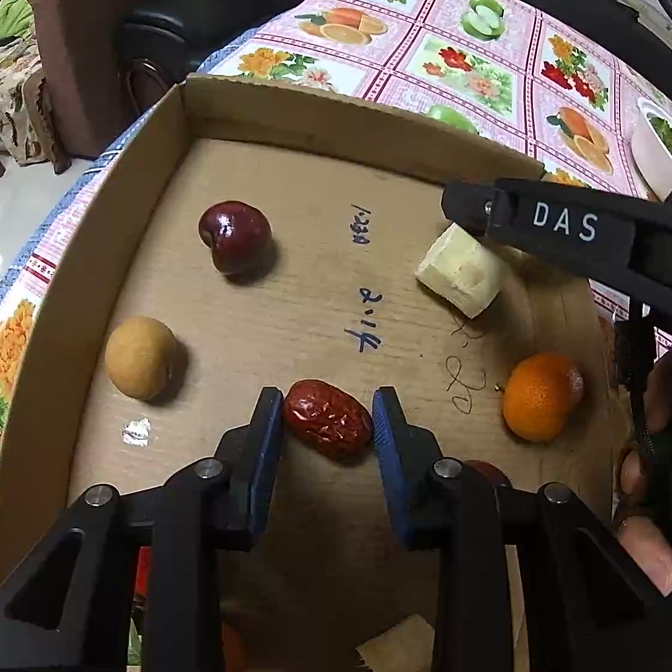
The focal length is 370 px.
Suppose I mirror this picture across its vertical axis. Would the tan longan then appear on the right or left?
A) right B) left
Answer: A
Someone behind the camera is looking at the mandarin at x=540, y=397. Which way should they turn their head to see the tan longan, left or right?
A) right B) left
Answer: B
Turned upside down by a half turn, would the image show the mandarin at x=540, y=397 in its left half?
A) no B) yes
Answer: B
